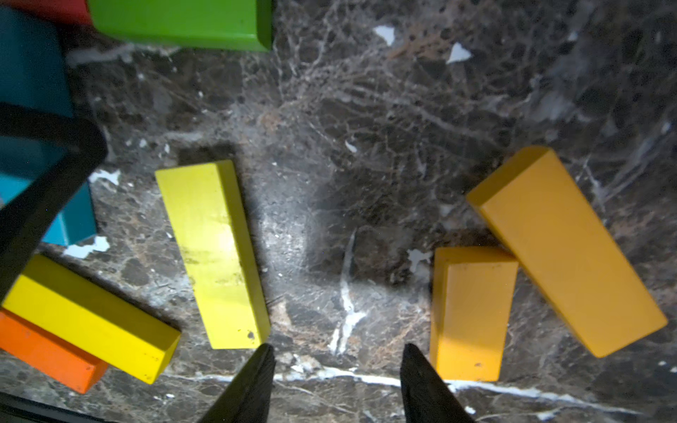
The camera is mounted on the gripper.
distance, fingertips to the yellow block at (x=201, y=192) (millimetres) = 82
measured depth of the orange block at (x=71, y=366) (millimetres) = 140
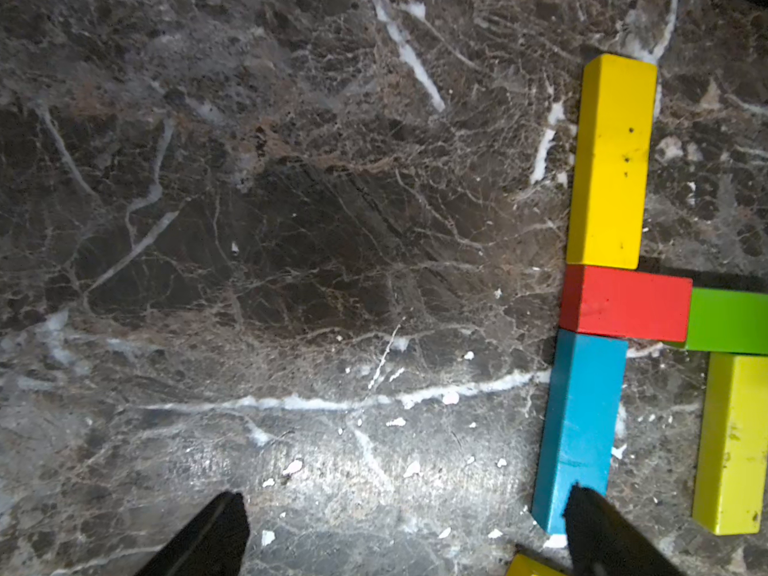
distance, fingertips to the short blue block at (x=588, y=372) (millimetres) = 123
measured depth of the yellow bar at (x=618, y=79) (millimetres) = 177
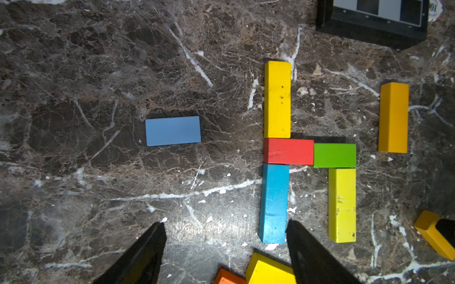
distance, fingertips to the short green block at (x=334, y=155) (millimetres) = 181
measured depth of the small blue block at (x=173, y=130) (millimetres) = 183
